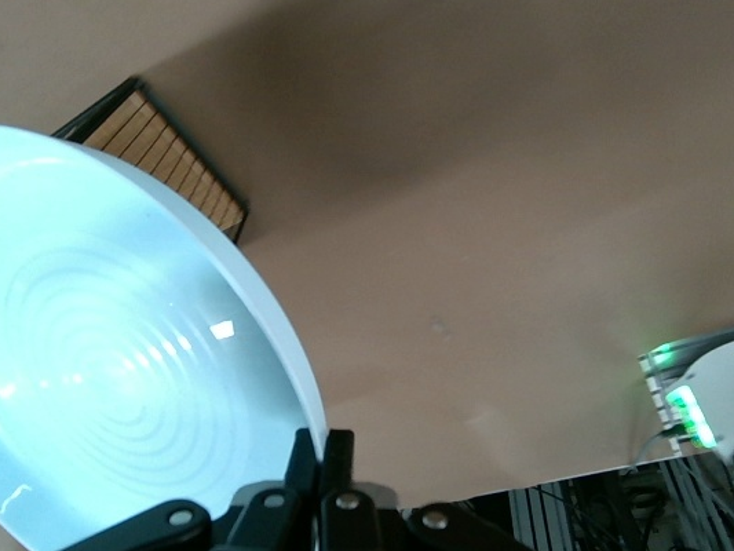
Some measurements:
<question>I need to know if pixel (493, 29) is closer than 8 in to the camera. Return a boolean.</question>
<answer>False</answer>
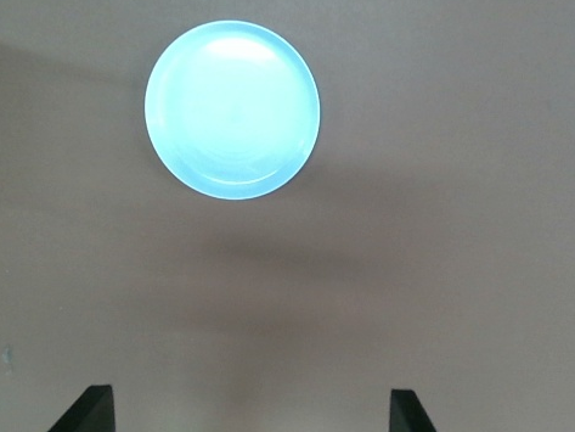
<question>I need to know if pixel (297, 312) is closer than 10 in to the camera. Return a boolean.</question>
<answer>False</answer>
